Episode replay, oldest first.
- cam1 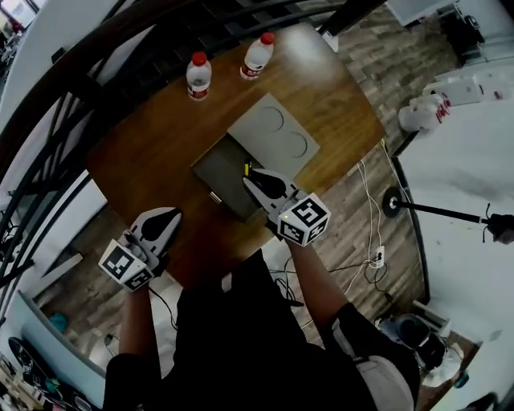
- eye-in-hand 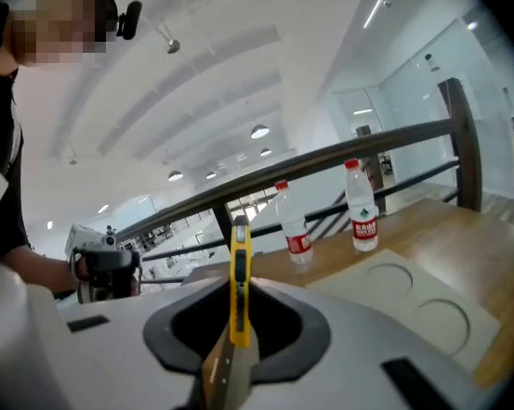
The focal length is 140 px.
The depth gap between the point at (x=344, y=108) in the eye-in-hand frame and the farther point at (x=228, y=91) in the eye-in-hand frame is 0.60 meters.
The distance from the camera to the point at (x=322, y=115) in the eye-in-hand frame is 3.02 meters.
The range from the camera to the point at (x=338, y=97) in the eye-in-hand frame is 2.66 meters.
